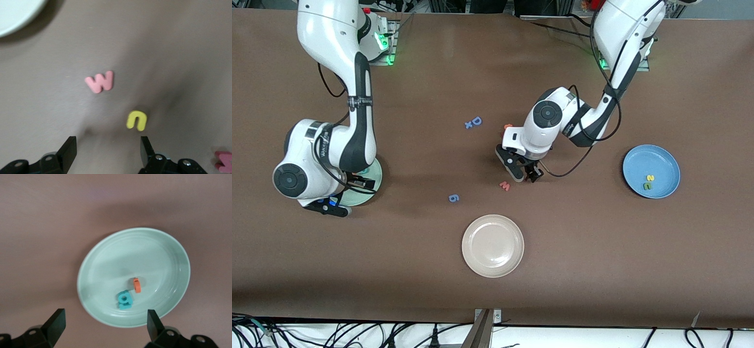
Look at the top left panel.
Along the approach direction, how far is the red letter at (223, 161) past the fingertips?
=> Close to 16 millimeters.
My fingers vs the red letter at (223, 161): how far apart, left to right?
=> Maybe 150 millimeters to the right.
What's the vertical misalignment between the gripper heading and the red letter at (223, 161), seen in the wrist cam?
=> 35 millimeters down.
